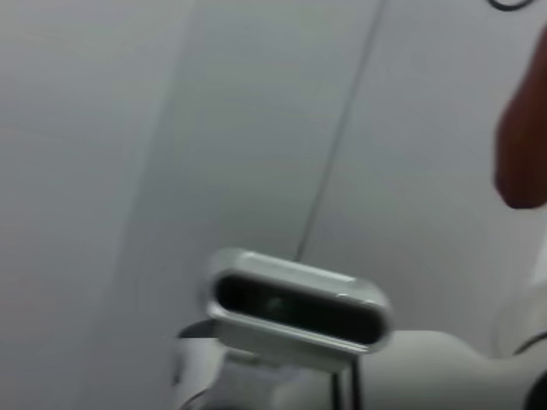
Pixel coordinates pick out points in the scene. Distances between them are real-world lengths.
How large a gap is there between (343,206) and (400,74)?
0.773ft

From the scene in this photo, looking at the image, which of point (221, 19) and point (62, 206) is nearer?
point (62, 206)

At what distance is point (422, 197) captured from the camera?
4.981ft

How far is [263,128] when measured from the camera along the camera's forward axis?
1.462 meters

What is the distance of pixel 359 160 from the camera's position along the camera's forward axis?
1.493 metres

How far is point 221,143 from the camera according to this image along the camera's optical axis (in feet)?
4.775

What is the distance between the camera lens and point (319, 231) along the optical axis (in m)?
1.500

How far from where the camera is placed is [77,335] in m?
0.846

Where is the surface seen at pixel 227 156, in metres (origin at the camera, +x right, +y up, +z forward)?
(-0.075, 0.079, 1.460)

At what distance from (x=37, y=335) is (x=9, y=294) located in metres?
0.048

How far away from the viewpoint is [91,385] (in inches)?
58.12

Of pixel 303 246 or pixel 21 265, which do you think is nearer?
pixel 21 265

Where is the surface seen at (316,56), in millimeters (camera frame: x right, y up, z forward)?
(70, 242, 1458)

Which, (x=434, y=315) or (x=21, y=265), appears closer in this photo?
(x=21, y=265)

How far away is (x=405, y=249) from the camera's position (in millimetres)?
1527

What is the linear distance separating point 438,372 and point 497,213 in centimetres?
102.6

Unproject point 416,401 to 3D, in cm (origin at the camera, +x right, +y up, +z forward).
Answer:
(8.6, -11.9, 55.8)

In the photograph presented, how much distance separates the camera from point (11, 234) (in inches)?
31.97

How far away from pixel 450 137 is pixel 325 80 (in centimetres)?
22.9

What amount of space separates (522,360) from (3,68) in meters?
0.502

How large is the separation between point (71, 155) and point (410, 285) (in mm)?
854
